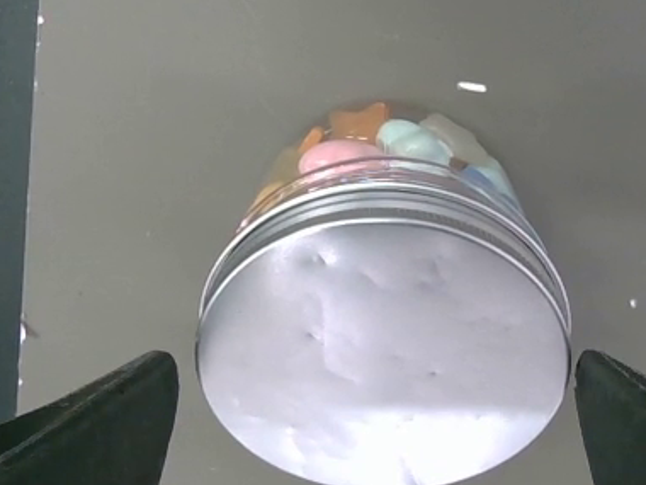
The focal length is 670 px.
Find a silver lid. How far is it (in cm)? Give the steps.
Location: (385, 354)
Edge pixels: (198, 339), (566, 339)
Apparent size = 566 - 198 = 368 px
True size ≈ 8.0 cm
Distance = focal length × true size / apparent size = 670 × 8.0 / 368 = 14.6 cm
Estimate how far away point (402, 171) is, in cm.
14.8
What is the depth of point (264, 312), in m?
0.14
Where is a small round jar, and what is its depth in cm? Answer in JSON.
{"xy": [410, 169], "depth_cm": 15.0}
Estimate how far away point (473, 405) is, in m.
0.15
